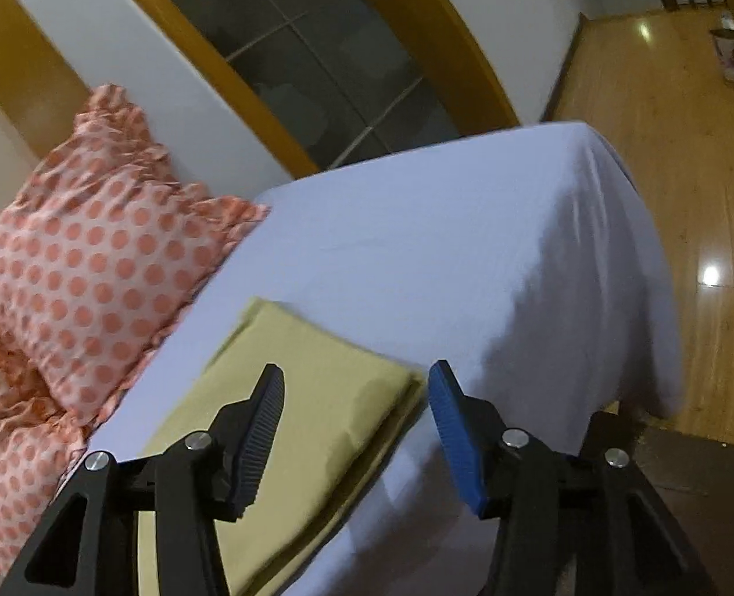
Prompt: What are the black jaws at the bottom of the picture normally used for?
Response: They are used for gripping and picking up objects.

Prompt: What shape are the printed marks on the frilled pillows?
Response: The printed marks are round.

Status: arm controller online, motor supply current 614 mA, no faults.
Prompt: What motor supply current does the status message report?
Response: The reported motor supply current is 614 mA.

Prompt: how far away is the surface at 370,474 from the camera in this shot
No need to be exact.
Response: It's roughly 125 mm from the lens.

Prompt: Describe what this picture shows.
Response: A black two-fingered gripper is held over a folded yellow-green cloth on a pale lavender sheet, with pink polka-dot pillows on the left and a shiny wooden floor on the right.

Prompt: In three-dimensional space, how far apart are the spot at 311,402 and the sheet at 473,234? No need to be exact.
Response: Looks like 119 mm.

